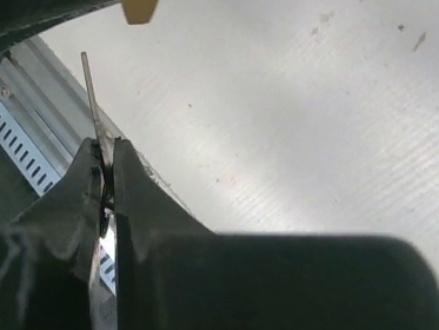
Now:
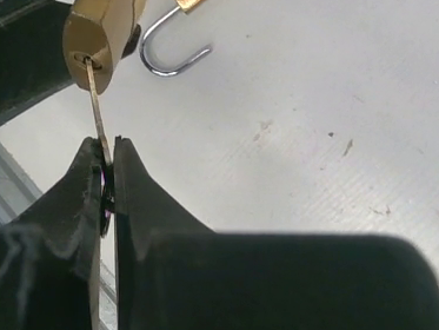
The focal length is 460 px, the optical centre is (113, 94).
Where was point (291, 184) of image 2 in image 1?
[349, 81]
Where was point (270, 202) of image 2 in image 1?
[324, 100]
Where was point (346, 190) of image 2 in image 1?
[412, 88]
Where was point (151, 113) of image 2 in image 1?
[199, 6]
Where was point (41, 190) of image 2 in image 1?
[83, 86]
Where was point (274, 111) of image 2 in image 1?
[337, 2]
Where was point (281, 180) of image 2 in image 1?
[339, 77]
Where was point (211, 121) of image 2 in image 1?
[264, 14]
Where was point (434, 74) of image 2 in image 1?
out of view
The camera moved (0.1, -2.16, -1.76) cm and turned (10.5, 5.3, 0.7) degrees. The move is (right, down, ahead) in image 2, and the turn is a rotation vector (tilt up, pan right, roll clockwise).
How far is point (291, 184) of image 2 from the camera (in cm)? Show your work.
In image 1: (349, 81)
Lens distortion: small
Without the rotation = (349, 81) rotated by (-10.5, -5.3, -0.7) degrees = (300, 162)
Shift in y = 162 - 184 = -22 px
Pixels from centre = 162 - 94 = 68 px
Depth = (focal length * move down - pixels from centre * move ahead) / shift = (460 * (-2.16) - 68 * (-1.76)) / (-22) = (-993.6 - (-119.68)) / (-22) = -873.92 / (-22) = 39.7 cm
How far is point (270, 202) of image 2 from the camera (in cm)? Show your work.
In image 1: (324, 100)
Lens distortion: small
Without the rotation = (324, 100) rotated by (-10.5, -5.3, -0.7) degrees = (278, 181)
Shift in y = 181 - 202 = -21 px
Pixels from centre = 181 - 94 = 87 px
Depth = (focal length * move down - pixels from centre * move ahead) / shift = (460 * (-2.16) - 87 * (-1.76)) / (-21) = (-993.6 - (-153.12)) / (-21) = -840.48 / (-21) = 40.0 cm
